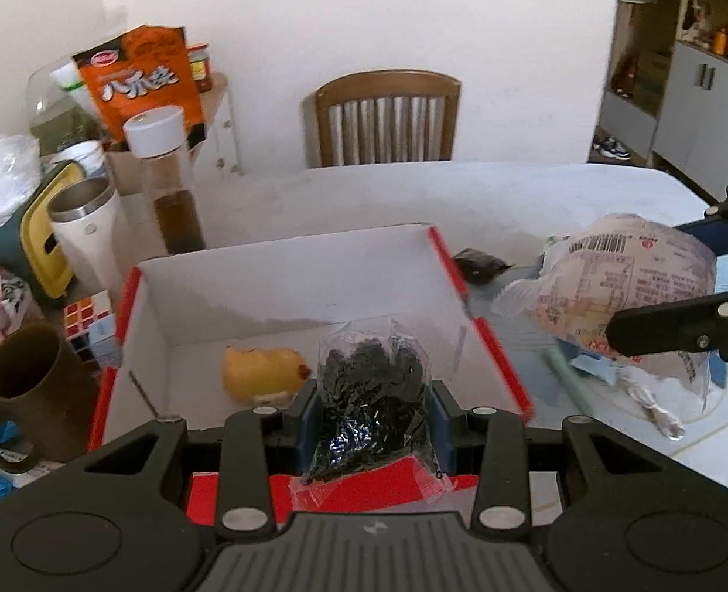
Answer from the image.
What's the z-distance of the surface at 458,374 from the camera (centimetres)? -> 36.9 centimetres.
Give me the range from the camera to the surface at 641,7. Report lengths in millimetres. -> 2110 millimetres.
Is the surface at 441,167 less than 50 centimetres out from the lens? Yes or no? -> No.
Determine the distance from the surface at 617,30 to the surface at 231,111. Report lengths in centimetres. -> 281.4 centimetres.
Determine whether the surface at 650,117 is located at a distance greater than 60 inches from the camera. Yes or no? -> Yes.
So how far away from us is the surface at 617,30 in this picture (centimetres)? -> 231.8 centimetres.
